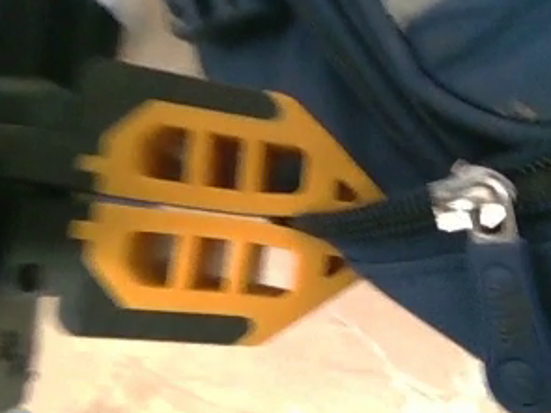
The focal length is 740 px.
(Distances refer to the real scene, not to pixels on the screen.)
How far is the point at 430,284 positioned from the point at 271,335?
0.120 ft

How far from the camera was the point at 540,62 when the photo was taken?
14.1 cm

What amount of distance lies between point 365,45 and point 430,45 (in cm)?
2.1

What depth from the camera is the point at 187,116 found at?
14.4 centimetres

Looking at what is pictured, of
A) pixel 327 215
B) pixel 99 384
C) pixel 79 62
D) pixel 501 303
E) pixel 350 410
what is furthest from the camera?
pixel 99 384

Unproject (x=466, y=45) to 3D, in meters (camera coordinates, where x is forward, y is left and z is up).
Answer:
(0.150, -0.039, 0.033)

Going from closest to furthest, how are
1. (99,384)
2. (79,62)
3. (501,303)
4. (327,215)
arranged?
(501,303), (327,215), (79,62), (99,384)

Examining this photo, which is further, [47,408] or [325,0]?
[47,408]

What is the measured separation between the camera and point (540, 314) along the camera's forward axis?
0.381 feet

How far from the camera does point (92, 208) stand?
14.1 cm

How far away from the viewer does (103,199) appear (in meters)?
0.142

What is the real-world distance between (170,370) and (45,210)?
0.562ft

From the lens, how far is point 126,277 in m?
0.141

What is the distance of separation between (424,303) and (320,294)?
26 mm

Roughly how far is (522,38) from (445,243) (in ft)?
0.155

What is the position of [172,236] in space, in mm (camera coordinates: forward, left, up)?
(147, 20, -6)

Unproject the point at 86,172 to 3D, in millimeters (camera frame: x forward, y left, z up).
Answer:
(139, 35, 6)

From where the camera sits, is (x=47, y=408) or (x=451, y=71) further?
(x=47, y=408)

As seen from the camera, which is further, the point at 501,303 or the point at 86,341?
the point at 86,341

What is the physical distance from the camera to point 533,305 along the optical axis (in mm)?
115

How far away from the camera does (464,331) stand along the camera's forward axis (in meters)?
0.131

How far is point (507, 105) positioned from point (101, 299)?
0.285 ft

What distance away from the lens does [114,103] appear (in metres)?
0.141
